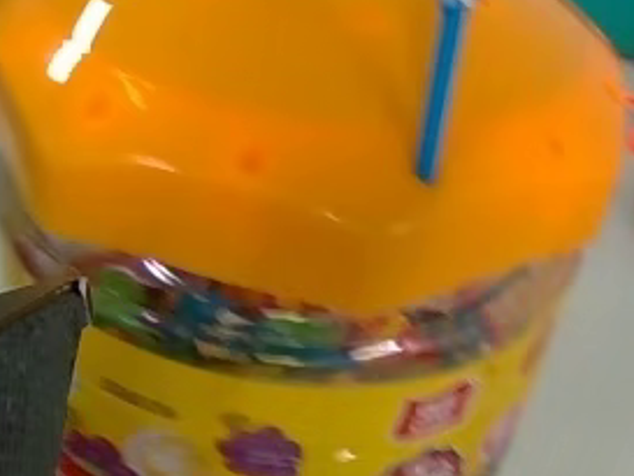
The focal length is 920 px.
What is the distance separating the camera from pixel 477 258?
17.1 centimetres

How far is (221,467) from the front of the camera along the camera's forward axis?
0.635 ft

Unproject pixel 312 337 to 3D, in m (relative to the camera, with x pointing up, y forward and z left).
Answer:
(-0.019, 0.176, 0.001)

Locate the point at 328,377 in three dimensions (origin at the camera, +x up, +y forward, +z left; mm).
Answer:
(-27, 178, -2)

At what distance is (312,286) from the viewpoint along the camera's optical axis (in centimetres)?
16.7

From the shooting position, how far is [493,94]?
169mm

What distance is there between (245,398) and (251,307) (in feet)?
0.062

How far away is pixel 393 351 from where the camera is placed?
7.04 inches

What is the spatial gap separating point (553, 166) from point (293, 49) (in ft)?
0.177

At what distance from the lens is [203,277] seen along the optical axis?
0.575 feet

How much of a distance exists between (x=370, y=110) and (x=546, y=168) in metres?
0.037

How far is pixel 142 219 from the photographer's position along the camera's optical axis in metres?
0.167

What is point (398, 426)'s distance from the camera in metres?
0.190

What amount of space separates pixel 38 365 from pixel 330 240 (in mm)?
78

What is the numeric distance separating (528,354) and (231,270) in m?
0.076

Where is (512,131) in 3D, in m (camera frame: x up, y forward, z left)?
(0.020, 0.169, -0.036)

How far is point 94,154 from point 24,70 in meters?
0.025

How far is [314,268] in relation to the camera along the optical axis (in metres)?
0.165
